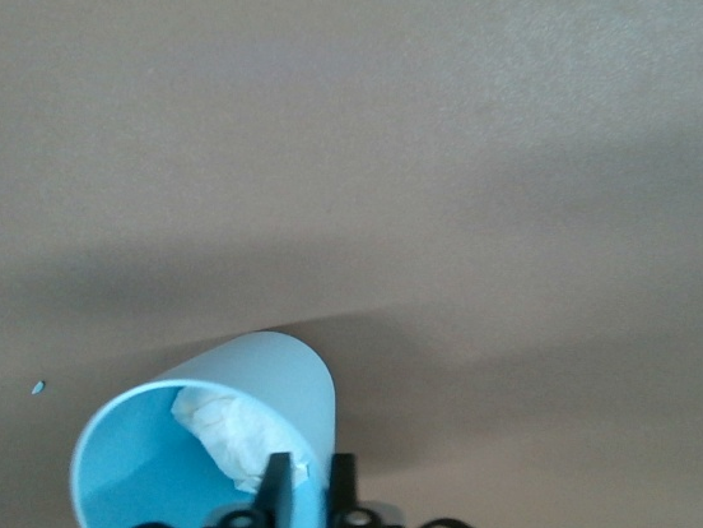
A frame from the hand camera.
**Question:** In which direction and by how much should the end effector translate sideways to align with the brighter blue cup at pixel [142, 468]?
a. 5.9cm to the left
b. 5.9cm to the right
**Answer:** a

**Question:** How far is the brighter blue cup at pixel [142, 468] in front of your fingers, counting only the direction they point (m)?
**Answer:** 0.007m

